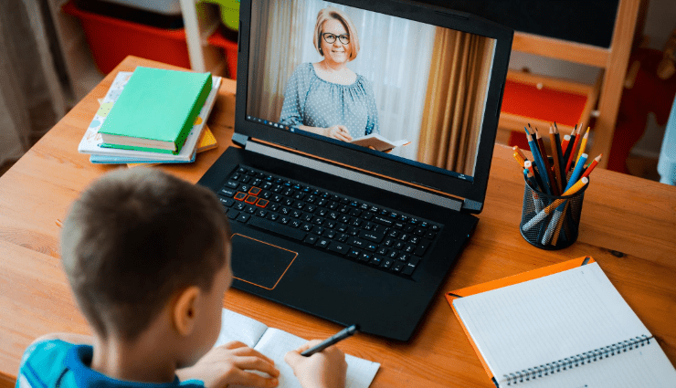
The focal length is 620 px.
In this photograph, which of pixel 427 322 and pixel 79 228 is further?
pixel 427 322

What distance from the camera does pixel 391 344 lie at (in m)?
0.80

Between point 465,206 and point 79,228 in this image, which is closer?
point 79,228

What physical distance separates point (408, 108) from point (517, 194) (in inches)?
9.8

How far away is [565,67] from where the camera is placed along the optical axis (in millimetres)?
2188

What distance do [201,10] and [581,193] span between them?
4.96ft

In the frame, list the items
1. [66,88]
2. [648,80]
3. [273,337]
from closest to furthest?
[273,337], [648,80], [66,88]

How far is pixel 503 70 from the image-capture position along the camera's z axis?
859 millimetres

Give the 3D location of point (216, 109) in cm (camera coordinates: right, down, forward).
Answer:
(-24, -17, 121)

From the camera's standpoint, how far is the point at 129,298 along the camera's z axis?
0.55m

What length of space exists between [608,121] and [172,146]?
4.23 ft

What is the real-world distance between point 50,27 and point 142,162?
135 centimetres

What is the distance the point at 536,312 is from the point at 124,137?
72 cm

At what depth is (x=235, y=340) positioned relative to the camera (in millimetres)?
792

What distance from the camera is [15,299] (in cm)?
84

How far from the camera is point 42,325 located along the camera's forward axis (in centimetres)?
81

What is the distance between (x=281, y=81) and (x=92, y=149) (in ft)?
1.16

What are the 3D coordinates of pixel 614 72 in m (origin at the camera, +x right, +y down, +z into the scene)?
(0.74, -0.33, 1.65)

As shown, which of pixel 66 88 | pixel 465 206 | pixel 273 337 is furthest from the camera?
pixel 66 88

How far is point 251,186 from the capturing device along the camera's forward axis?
101 centimetres

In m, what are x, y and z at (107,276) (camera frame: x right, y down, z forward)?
(-0.20, 0.07, 0.54)

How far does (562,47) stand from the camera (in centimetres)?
166

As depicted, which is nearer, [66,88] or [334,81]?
[334,81]
